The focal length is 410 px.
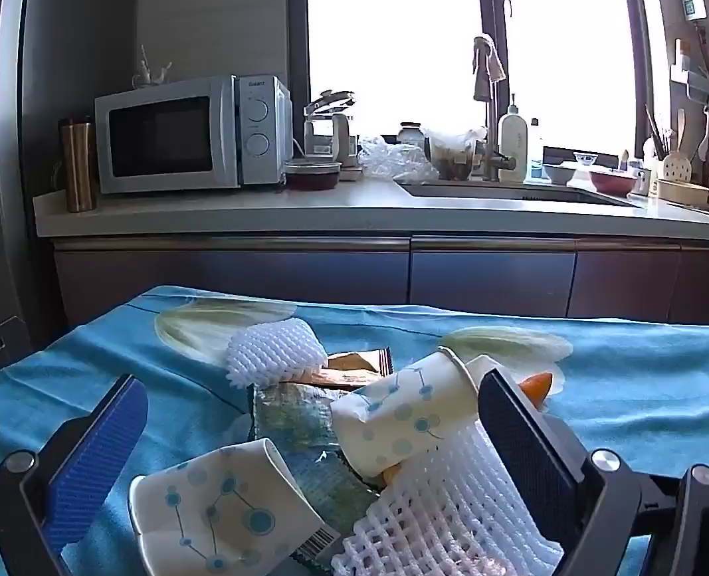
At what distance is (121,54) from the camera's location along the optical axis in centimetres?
92.3

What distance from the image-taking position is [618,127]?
1294 millimetres

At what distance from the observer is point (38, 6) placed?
0.51 metres

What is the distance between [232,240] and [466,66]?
1.03m

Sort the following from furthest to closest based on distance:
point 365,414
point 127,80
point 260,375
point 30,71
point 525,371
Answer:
point 127,80 > point 30,71 > point 525,371 > point 260,375 > point 365,414

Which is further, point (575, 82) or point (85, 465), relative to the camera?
point (575, 82)

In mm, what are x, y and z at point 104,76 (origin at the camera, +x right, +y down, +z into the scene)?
(-676, -582, 856)

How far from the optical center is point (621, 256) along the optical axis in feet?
2.35

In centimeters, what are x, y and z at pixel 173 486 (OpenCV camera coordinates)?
(-8.4, 9.7, 16.5)

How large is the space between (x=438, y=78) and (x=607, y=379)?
3.882 feet

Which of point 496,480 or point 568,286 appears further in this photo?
point 568,286

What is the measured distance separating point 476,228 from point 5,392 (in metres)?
0.71

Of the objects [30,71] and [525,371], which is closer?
[525,371]

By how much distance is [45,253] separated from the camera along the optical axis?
68.4 cm

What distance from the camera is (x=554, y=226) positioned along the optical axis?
69.2 centimetres

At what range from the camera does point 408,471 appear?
20.1 cm

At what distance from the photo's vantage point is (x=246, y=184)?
84.4 centimetres

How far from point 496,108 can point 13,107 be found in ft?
4.20

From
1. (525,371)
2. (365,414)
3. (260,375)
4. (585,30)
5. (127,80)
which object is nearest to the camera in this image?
(365,414)

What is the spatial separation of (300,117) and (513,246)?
76.5 centimetres

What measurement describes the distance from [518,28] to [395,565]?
1.56m

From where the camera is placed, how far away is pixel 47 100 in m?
0.64

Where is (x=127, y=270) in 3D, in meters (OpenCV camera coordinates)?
(-0.429, -0.030, 0.691)
